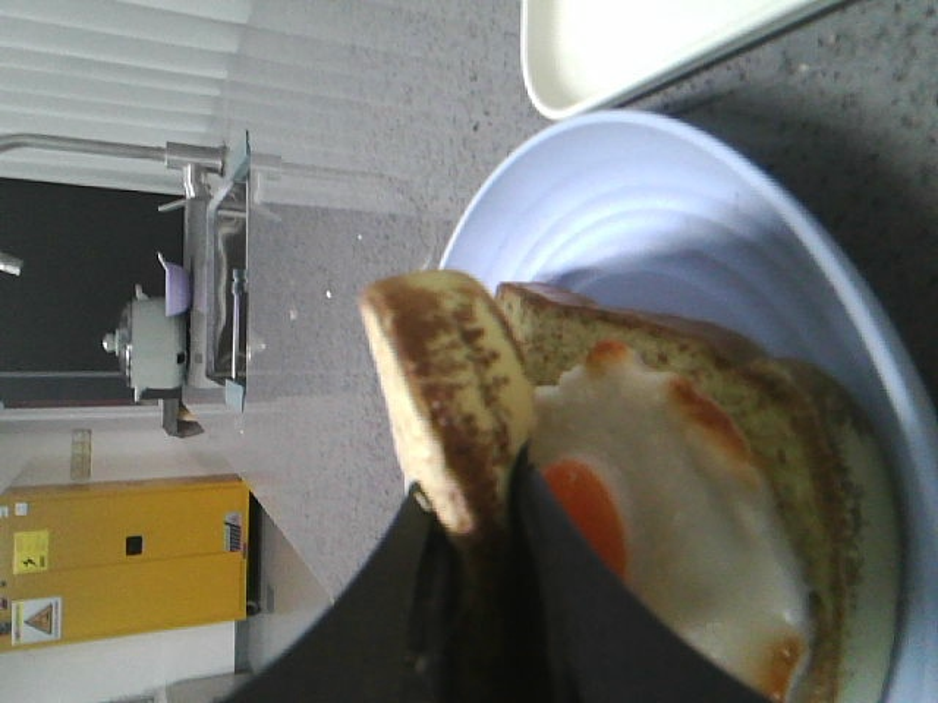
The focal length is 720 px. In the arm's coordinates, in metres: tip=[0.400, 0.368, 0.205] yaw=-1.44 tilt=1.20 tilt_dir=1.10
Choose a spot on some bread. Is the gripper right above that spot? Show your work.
Bread: pixel (793, 413)
Going straight down, the gripper lands at: (719, 520)
Offset right in the image ~ 0.013 m
Offset up in the image ~ 0.019 m
Image right, in the arm's axes = (cos(yaw), sin(yaw)) = (cos(-1.44), sin(-1.44)) = (0.130, -0.991)
Image up, in the arm's axes = (-sin(yaw), cos(yaw)) = (0.991, 0.130)
Move = offset right * image right + offset up * image up = 0.013 * (0.130, -0.991) + 0.019 * (0.991, 0.130) = (0.021, -0.010) m
Goal = tip + move = (0.400, 0.368) + (0.021, -0.010) = (0.421, 0.358) m
Distance to move = sqrt(0.021**2 + (-0.010)**2) = 0.023 m
Lined up (within 0.02 m)? 0.023 >= 0.02, so no
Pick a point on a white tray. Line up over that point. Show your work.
White tray: pixel (591, 51)
Going straight down, the gripper lands at: (719, 520)
Offset right in the image ~ -0.062 m
Offset up in the image ~ 0.138 m
Image right, in the arm's axes = (cos(yaw), sin(yaw)) = (cos(-1.44), sin(-1.44)) = (0.130, -0.991)
Image up, in the arm's axes = (-sin(yaw), cos(yaw)) = (0.991, 0.130)
Move = offset right * image right + offset up * image up = -0.062 * (0.130, -0.991) + 0.138 * (0.991, 0.130) = (0.129, 0.079) m
Goal = tip + move = (0.400, 0.368) + (0.129, 0.079) = (0.529, 0.447) m
Distance to move = sqrt(0.129**2 + 0.079**2) = 0.151 m
Lined up before moving (within 0.02 m)? 0.151 >= 0.02, so no
